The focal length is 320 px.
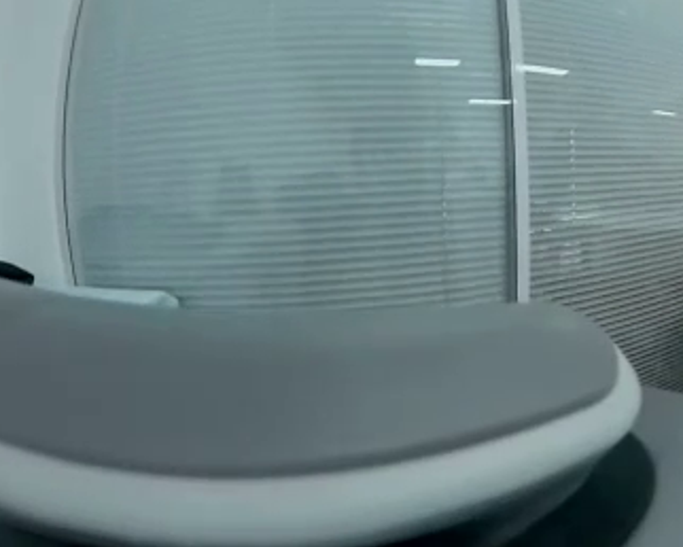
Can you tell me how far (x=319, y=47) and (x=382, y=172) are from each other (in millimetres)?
304

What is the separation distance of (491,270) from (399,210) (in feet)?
0.836

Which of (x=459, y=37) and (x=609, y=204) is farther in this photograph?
(x=609, y=204)

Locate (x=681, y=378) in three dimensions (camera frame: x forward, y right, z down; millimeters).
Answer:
(748, 1140, 477)

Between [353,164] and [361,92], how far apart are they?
154 mm

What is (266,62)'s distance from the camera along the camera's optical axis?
599 mm

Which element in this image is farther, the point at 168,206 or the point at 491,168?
the point at 168,206

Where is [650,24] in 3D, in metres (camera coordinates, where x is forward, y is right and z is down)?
(0.434, 0.833, -0.676)

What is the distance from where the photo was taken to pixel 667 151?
54.1 centimetres

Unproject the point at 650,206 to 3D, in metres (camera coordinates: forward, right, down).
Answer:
(0.593, 0.820, -0.138)

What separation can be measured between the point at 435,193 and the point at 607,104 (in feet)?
1.700

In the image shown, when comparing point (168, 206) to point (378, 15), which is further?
point (168, 206)

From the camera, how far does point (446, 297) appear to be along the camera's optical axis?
709 mm

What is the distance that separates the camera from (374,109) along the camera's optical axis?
607 millimetres

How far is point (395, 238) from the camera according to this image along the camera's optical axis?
679 millimetres

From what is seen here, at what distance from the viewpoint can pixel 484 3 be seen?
506 millimetres

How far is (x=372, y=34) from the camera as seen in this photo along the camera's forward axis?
22.08 inches

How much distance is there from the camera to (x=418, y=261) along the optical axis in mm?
690

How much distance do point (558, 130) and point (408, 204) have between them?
0.404 metres

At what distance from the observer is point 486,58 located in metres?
0.547

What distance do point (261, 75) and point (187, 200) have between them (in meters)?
0.308
